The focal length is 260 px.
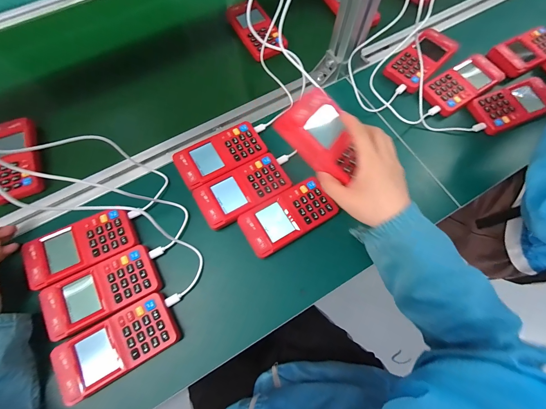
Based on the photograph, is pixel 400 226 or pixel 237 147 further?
pixel 237 147

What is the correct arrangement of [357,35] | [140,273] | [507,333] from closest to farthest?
[507,333] → [140,273] → [357,35]

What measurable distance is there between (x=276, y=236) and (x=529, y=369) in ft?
0.973

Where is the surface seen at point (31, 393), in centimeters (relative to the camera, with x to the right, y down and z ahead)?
(-27.9, 21.8, 29.8)

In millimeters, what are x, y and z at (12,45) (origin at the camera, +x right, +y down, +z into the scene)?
(-516, -314, 517)

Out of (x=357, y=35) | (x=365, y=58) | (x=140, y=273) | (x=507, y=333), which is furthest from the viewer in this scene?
(x=365, y=58)

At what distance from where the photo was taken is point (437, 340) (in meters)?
0.312

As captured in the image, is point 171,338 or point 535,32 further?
point 535,32

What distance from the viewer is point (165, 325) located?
0.325 m

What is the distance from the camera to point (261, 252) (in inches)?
13.89

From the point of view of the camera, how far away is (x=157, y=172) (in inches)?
16.18

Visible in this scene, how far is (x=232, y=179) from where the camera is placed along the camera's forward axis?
39.5cm

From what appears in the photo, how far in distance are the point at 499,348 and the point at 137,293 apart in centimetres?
41.3

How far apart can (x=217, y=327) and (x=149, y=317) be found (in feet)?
0.292

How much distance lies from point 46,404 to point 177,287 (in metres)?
0.191

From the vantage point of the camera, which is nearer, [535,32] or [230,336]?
[230,336]

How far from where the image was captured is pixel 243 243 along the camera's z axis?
0.375 metres

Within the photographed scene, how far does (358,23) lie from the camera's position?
1.287 feet

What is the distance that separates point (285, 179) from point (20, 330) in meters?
0.377

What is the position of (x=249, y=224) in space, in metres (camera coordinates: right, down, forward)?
(-0.033, 0.028, 0.363)

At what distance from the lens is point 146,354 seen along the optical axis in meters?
0.313

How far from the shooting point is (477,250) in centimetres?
66.3

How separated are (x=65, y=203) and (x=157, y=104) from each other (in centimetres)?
31.4
